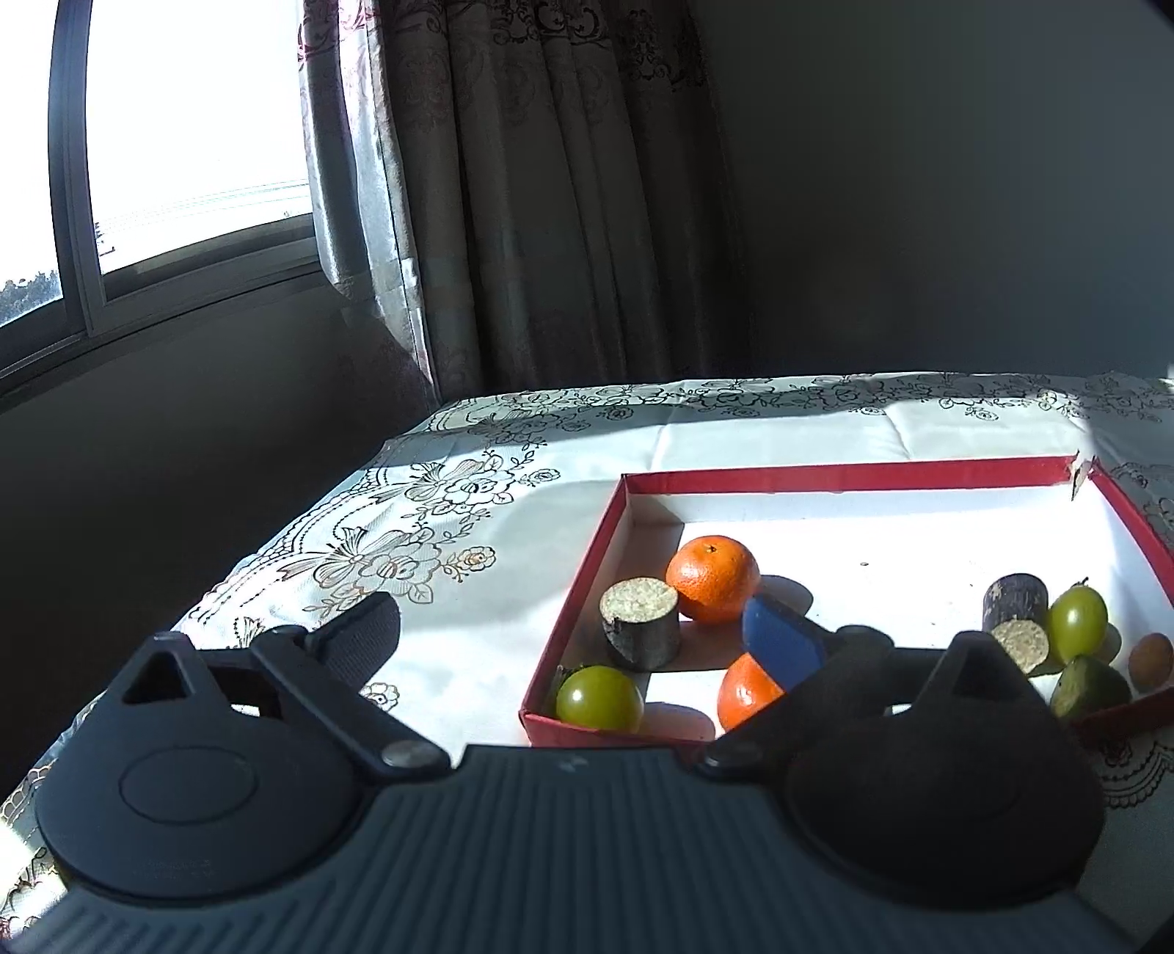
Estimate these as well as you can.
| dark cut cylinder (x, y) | column 639, row 623 |
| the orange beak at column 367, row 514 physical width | No orange beak in view. |
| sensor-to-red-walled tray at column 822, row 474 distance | 0.29 m. |
